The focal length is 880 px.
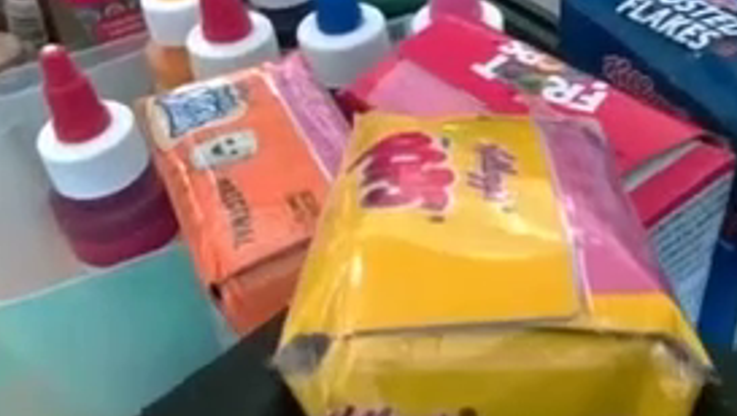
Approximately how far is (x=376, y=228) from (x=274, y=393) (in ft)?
0.070

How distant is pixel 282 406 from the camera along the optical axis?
8.2 centimetres

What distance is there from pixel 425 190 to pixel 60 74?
0.158 meters

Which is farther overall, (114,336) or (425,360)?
(114,336)

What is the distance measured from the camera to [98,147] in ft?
0.769

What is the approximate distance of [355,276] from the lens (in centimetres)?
8.6

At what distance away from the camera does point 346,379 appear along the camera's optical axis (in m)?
0.078

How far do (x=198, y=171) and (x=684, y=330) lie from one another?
11.3cm

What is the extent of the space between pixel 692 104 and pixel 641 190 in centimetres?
3.2

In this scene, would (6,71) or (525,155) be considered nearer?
(525,155)

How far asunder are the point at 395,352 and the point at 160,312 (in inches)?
7.36

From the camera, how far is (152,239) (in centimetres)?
24.9

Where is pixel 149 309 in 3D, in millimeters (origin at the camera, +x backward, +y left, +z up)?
(-251, 62, -29)

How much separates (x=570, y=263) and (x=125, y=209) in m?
0.178

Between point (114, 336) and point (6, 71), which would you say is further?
point (6, 71)

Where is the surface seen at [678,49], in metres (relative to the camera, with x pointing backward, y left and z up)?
(-0.184, -0.066, 0.034)

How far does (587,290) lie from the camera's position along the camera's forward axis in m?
0.083

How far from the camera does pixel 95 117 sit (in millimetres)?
235

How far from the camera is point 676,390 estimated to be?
0.079 meters

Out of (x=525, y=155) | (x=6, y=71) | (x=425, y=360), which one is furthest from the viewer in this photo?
(x=6, y=71)

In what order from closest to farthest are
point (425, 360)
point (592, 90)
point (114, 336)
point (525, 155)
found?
point (425, 360) → point (525, 155) → point (592, 90) → point (114, 336)

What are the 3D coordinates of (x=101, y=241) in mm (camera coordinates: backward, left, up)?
(-246, 74, -9)

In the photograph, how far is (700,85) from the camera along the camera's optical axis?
176 millimetres
